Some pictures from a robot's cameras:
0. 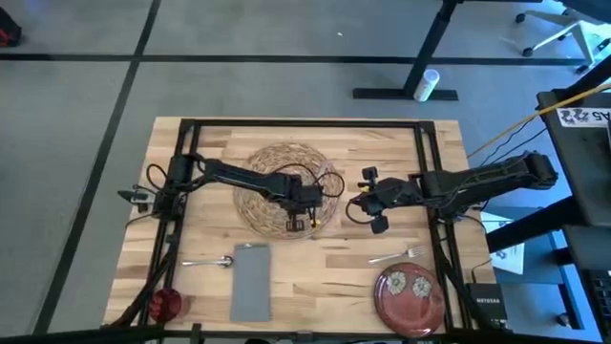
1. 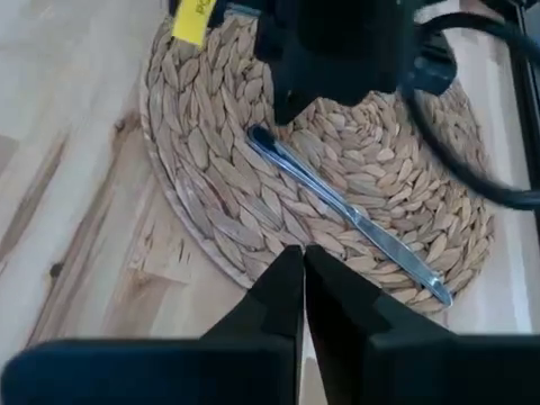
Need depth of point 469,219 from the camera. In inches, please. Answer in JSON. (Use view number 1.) {"value_in": 13.8}
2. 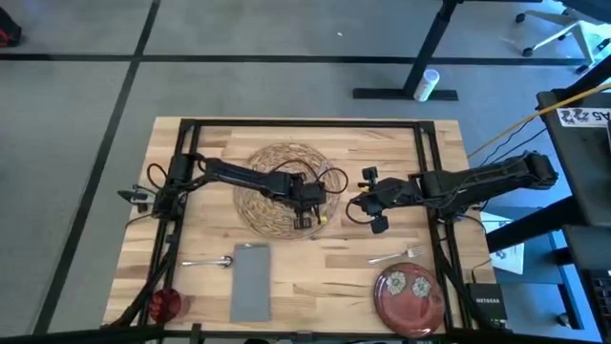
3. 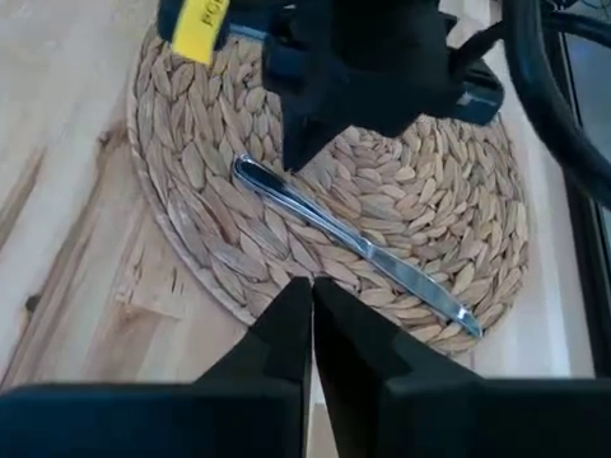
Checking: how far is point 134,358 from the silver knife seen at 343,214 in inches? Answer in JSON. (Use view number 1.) {"value_in": 10.6}
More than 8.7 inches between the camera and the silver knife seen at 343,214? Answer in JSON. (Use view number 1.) {"value": true}
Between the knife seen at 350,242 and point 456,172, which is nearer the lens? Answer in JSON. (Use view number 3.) {"value": "knife seen at 350,242"}
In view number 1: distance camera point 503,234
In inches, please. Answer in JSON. {"value_in": 14.3}
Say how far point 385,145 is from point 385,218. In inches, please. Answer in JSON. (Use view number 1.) {"value_in": 2.8}
